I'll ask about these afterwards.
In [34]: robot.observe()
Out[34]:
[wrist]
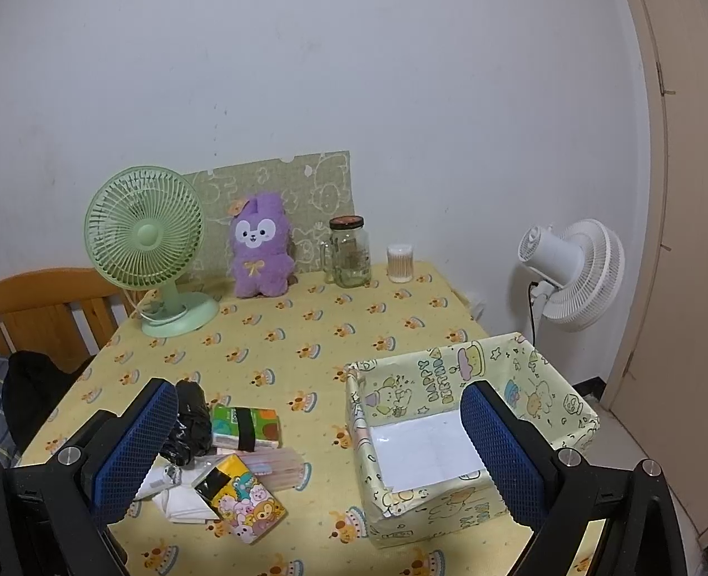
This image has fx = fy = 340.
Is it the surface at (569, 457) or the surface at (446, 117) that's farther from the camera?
the surface at (446, 117)
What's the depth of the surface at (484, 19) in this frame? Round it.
24 in
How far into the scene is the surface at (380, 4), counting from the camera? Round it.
23 in
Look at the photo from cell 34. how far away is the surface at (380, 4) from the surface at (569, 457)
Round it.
34 in
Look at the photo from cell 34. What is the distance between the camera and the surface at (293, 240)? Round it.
31 in
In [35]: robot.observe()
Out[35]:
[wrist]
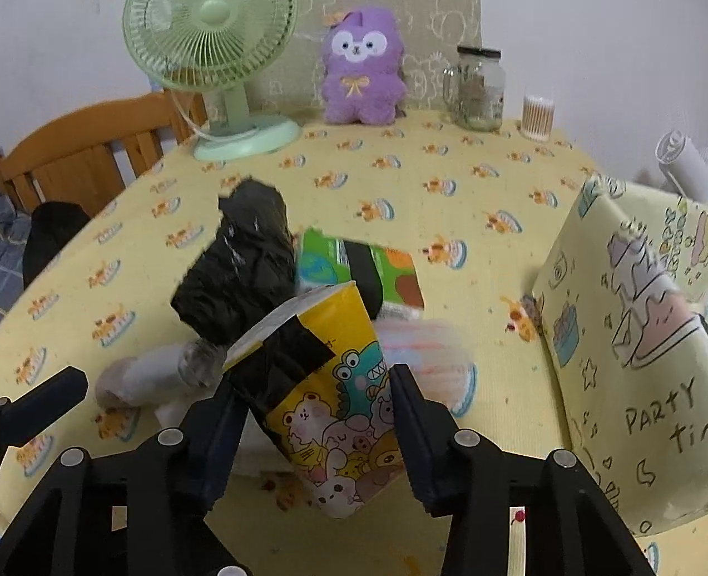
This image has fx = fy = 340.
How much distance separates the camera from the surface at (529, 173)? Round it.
15 in
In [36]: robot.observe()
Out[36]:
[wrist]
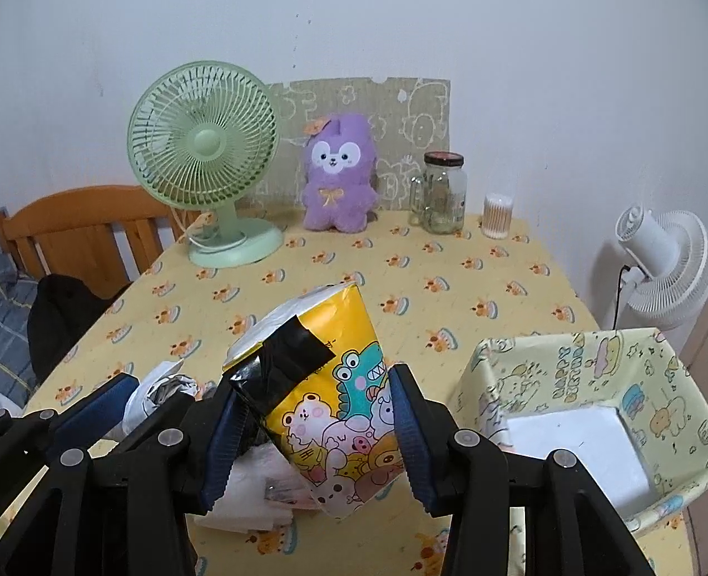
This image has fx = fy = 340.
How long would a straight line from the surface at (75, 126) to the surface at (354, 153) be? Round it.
29 in
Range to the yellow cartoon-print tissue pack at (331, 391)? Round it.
4 in
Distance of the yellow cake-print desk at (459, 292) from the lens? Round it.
18 in
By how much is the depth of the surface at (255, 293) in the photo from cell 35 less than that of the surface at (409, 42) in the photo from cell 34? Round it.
19 in
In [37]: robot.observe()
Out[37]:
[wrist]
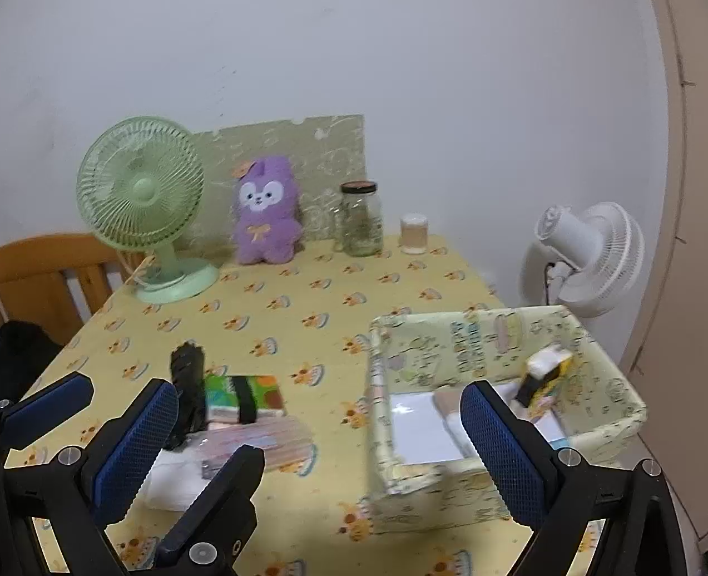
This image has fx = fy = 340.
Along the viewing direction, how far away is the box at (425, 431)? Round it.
11 in
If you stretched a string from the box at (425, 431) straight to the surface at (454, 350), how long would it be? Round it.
3 in
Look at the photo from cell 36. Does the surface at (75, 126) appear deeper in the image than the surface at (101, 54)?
yes
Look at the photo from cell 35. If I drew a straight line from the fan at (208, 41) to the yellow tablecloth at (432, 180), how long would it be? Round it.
12 in
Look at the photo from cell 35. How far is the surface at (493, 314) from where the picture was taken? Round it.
8 in
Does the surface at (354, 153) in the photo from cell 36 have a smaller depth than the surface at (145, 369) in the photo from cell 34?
no
